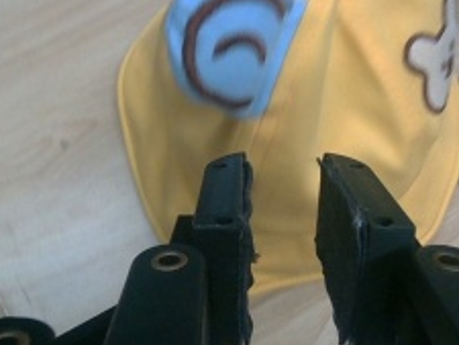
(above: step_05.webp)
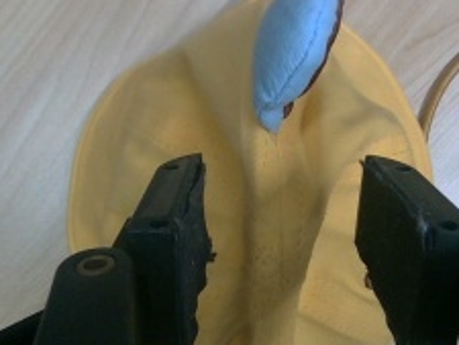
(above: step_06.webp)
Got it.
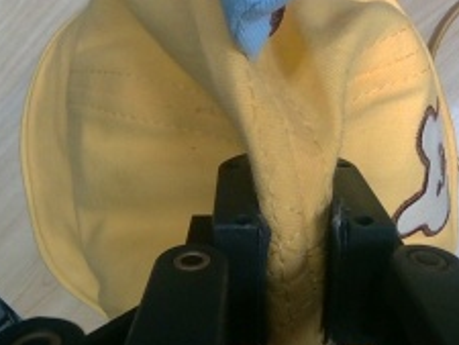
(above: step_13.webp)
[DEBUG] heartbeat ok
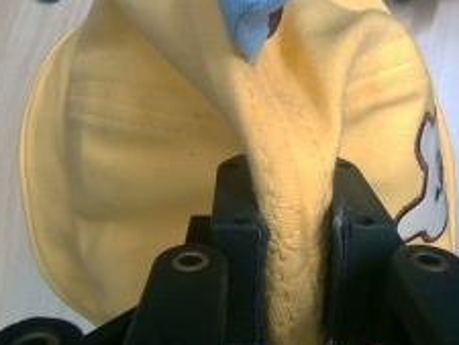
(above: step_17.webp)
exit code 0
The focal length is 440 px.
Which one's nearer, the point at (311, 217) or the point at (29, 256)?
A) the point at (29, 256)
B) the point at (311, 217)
B
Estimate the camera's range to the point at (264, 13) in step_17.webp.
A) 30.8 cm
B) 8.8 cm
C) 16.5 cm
B
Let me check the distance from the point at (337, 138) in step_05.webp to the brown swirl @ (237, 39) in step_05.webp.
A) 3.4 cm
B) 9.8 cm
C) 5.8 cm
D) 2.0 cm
C
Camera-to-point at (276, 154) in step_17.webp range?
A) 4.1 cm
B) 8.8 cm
B
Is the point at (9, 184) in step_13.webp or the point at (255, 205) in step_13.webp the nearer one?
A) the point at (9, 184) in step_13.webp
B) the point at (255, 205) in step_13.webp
B
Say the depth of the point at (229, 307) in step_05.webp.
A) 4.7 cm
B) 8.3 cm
B
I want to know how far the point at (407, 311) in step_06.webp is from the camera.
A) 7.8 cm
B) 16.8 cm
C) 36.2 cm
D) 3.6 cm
A
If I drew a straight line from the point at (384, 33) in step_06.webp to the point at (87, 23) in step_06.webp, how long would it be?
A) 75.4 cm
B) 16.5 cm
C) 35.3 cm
B
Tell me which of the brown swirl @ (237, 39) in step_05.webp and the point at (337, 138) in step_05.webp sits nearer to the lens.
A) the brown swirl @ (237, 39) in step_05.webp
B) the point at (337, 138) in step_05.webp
A
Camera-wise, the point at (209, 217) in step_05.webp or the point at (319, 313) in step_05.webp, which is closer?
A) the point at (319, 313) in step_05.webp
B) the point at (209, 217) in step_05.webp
B
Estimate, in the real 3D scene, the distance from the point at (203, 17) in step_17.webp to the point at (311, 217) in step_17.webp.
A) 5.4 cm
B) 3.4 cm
A
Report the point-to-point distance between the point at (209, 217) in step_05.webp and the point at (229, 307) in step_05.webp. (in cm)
1.7 cm
